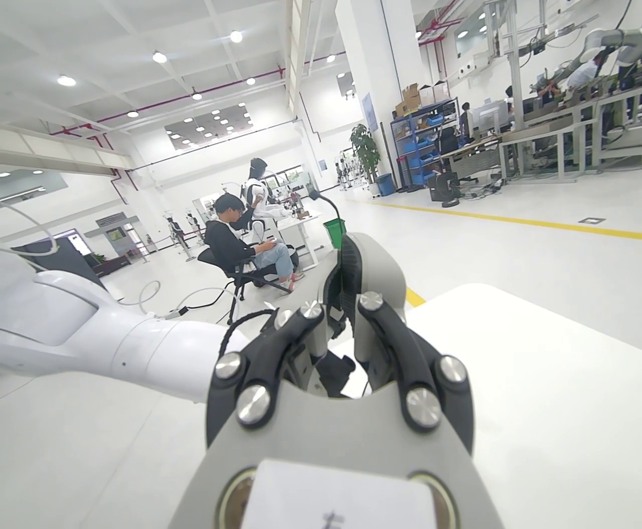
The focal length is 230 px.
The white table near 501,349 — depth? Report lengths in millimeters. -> 398
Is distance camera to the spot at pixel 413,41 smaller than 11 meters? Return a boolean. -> true
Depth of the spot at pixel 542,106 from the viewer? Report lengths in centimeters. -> 320.6
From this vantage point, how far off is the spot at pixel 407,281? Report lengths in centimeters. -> 192.1
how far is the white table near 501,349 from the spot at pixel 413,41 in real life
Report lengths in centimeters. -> 585.7
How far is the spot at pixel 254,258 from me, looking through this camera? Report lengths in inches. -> 83.9
